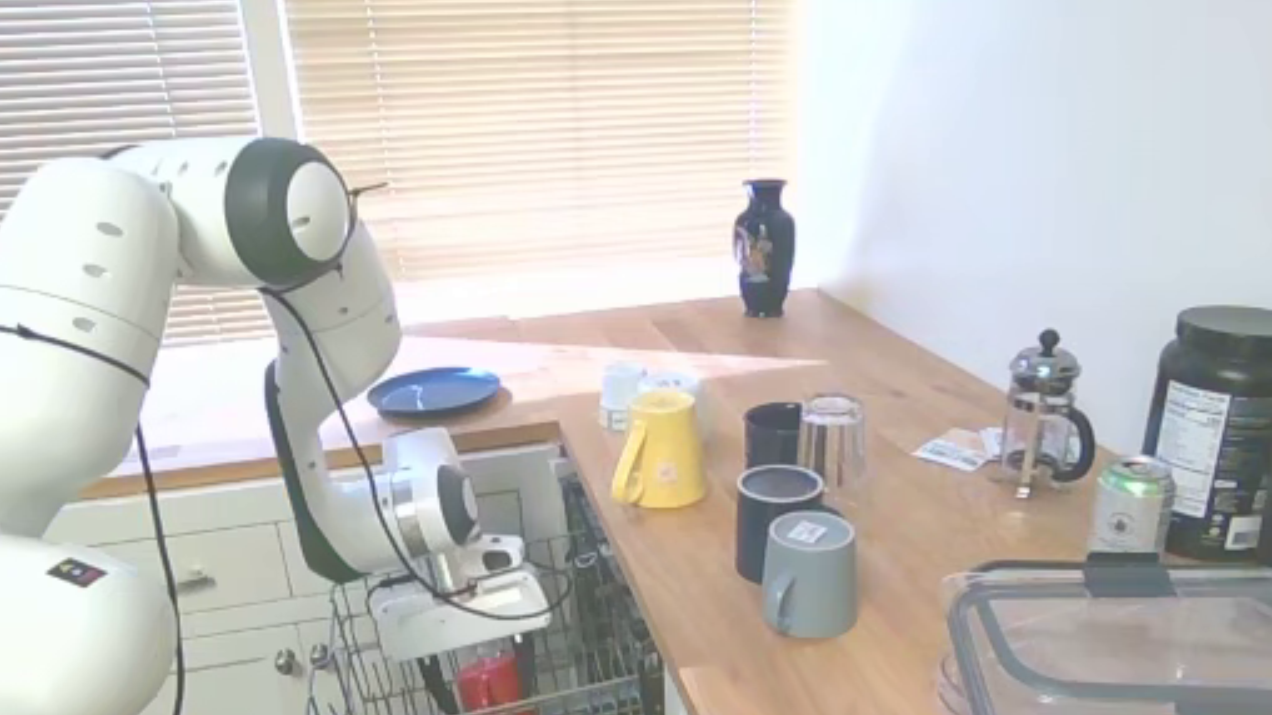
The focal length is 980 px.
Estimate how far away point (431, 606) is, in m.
1.116
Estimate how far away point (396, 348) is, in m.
0.875
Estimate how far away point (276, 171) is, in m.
0.657
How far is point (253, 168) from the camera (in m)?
0.656
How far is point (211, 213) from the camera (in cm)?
66.5
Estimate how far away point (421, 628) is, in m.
1.117
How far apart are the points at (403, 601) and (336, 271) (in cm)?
44.4
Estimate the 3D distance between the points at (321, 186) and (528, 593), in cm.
56.0
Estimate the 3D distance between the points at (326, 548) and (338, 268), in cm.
30.7
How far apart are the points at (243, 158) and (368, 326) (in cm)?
20.3
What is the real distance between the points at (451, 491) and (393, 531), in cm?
6.9
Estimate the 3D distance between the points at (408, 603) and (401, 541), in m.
0.155
